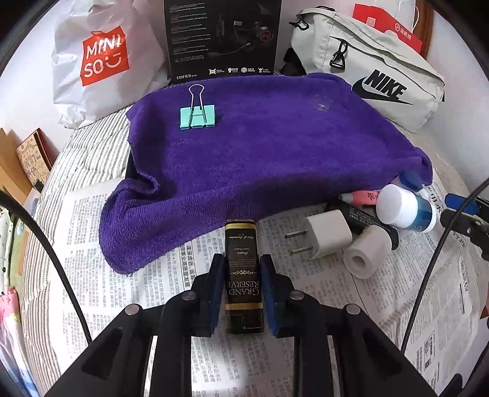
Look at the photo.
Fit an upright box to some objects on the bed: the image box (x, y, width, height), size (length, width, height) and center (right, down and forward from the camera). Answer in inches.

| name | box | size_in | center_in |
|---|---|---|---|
| white tape roll | [343, 225, 49, 54] | [1.3, 1.1, 1.1] | [3.6, 1.5, 4.5] |
| white power adapter | [285, 210, 67, 50] | [1.6, 1.0, 1.0] | [2.0, 1.1, 4.8] |

